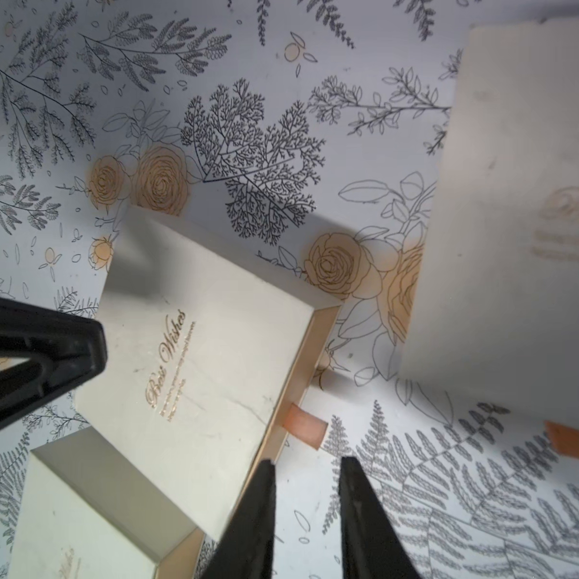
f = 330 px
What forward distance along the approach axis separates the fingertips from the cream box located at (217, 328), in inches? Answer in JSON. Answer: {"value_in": 1.5}
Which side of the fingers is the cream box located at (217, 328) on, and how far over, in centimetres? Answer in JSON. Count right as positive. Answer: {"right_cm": -3.3}
